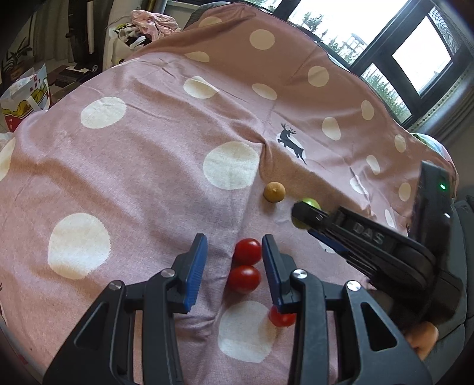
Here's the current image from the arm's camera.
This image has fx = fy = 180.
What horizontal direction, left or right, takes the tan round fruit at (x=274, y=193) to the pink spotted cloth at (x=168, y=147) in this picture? left
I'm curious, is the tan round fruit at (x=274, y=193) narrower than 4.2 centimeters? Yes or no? yes
